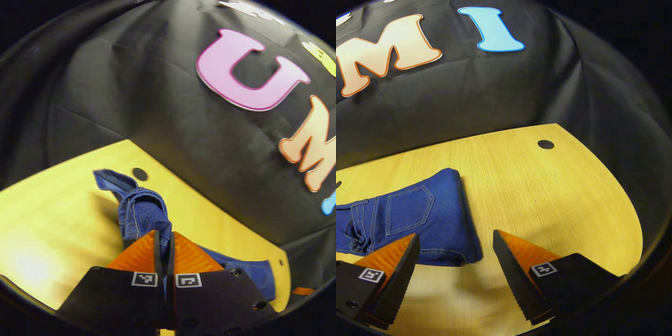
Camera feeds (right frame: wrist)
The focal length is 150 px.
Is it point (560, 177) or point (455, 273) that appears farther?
point (560, 177)

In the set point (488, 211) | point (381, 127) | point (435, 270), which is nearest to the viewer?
point (435, 270)

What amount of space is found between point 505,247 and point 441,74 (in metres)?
0.54

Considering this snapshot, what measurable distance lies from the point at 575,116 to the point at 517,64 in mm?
367

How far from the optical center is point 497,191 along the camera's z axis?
1.191ft

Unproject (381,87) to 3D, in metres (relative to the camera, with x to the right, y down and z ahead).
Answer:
(-0.381, -0.330, 0.313)

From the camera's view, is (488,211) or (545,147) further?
(545,147)

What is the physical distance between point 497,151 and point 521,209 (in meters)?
0.24

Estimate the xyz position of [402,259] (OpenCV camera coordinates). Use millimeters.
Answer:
(-69, 81, 75)

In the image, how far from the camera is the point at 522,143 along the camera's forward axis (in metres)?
0.52

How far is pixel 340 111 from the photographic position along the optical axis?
268mm

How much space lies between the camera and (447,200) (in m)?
0.29

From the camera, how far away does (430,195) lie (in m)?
0.31

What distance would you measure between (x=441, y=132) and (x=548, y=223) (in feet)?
1.63

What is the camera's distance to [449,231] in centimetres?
24.4

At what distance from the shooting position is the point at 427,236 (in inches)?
9.00

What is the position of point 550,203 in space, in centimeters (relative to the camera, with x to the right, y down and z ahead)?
(11.2, 8.8, 32.7)

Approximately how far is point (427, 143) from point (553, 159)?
465 mm

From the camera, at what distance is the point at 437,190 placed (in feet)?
1.03

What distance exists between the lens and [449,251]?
0.694ft

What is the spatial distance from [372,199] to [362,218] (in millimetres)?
70

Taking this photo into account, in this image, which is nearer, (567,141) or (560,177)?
(560,177)

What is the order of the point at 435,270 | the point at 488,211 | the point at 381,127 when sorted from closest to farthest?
the point at 435,270, the point at 488,211, the point at 381,127
